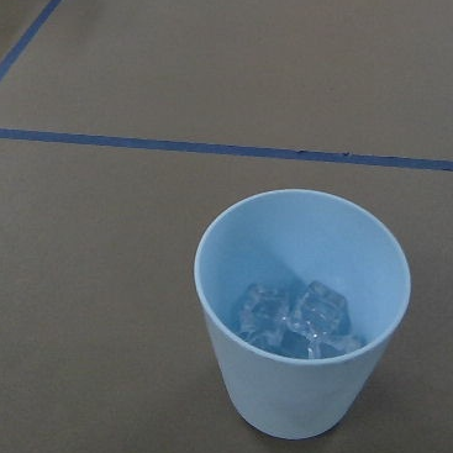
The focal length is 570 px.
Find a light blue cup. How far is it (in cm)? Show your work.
Location: (282, 237)
Edges: (278, 190), (340, 417)
Size in the image = sqrt((340 - 278)^2 + (417 - 190)^2) = 235 px
Actual size ≈ 9.4 cm
Distance = focal length * actual size / size in the image = 570 * 9.4 / 235 = 22.8 cm
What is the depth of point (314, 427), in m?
0.23
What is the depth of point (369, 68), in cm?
46.4
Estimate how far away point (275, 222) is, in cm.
23.9
